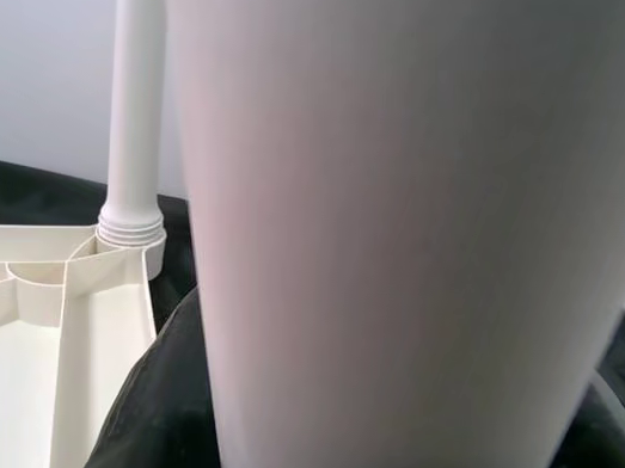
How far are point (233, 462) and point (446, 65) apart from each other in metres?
0.052

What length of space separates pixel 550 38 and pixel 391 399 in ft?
0.133

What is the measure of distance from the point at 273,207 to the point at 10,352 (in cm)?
36.1

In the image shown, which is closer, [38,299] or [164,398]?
[164,398]

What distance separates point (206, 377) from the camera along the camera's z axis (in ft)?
0.206

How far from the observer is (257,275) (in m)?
0.055

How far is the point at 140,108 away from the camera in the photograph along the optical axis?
0.408 meters

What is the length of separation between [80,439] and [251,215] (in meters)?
0.277

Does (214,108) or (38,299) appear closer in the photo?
(214,108)

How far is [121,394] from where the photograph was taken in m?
0.064

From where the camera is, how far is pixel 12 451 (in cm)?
26.3

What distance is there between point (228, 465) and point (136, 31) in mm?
391

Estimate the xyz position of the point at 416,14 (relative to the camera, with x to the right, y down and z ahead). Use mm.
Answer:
(9, -19, 41)

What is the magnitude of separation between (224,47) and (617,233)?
4.5 centimetres

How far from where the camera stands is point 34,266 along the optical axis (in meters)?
0.385

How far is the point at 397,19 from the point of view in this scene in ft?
0.136

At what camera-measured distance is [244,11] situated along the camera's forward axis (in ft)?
0.149

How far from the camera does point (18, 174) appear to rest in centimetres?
54.2

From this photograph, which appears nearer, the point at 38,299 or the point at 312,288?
the point at 312,288

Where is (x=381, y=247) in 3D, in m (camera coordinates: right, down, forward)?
(0.007, 0.001, 0.050)

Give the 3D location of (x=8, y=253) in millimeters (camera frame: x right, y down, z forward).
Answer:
(-271, 18, 424)
